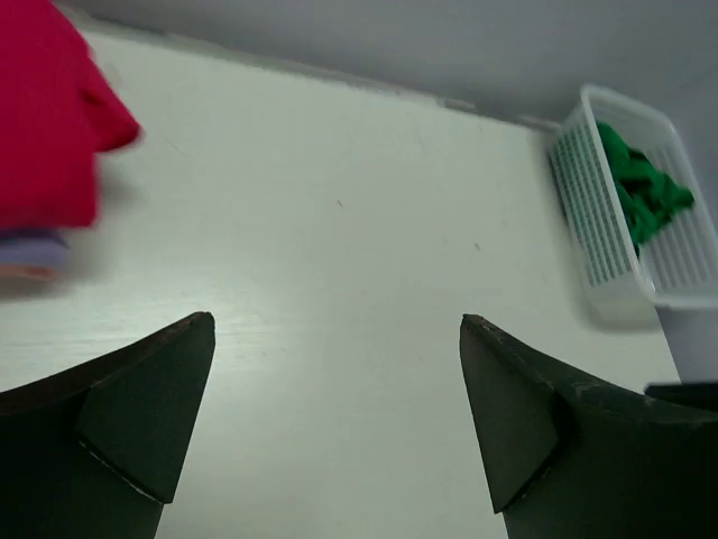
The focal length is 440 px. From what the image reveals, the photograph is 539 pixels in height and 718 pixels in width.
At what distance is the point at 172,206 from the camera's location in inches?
16.38

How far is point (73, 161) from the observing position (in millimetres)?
277

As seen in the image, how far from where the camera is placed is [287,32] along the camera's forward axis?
51.9 centimetres

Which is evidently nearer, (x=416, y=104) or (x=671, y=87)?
(x=416, y=104)

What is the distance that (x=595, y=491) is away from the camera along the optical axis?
67mm

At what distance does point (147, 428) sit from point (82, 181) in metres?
0.24

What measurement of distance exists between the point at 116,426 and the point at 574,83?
0.81 metres

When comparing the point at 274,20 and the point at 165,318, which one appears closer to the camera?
the point at 165,318

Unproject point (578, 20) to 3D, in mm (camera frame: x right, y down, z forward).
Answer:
(301, -334, 575)

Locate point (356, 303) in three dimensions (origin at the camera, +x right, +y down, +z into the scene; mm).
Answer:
(6, 32, 477)

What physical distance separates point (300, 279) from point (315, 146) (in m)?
0.17

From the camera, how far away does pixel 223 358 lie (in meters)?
0.40

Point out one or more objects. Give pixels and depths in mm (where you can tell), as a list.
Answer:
- peach-orange t-shirt [20, 271]
- lavender t-shirt [25, 247]: 286 mm

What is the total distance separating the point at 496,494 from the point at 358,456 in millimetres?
340

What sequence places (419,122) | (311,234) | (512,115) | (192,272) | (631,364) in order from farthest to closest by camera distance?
(512,115), (631,364), (419,122), (311,234), (192,272)

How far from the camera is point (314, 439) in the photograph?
0.41 m

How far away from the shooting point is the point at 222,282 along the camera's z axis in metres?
0.42

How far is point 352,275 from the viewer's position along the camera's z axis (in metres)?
0.48
